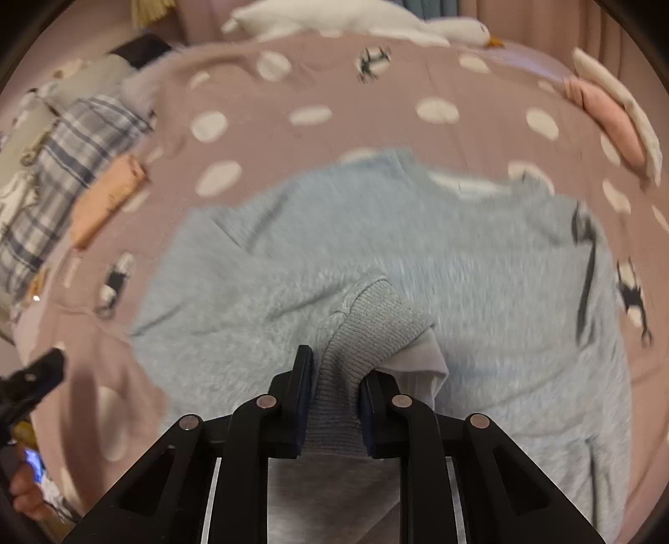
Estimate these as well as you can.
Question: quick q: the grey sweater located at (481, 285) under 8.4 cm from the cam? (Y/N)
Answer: N.

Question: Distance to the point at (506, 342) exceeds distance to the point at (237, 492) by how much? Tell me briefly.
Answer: Roughly 9.9 cm farther from the camera.

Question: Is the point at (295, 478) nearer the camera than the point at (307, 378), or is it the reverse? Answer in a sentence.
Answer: That would be the point at (307, 378).

